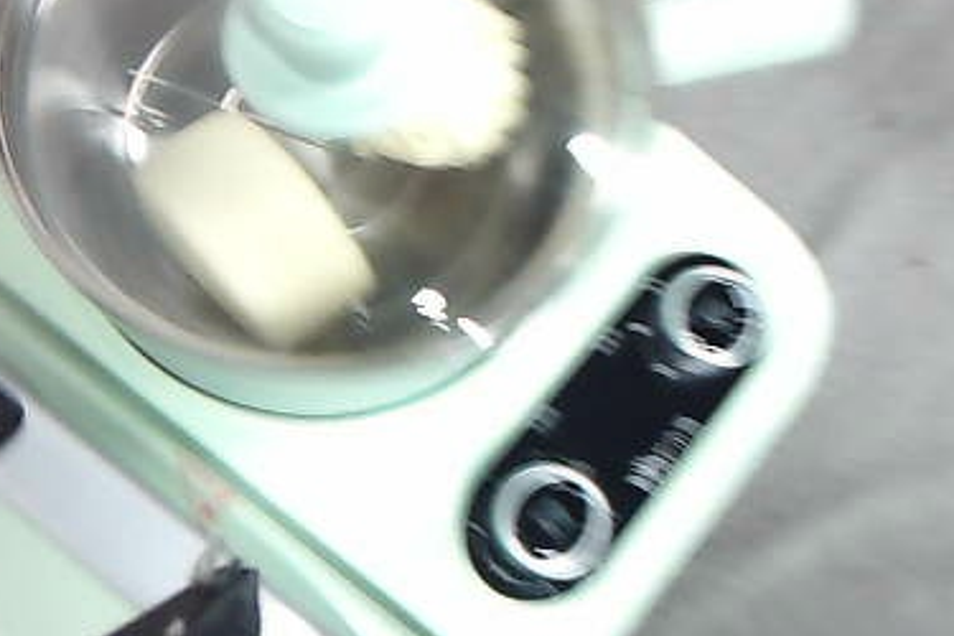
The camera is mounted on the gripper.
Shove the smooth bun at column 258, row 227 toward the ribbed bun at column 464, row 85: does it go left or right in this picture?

right

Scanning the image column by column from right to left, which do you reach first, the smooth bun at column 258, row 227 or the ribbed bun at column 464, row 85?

the ribbed bun

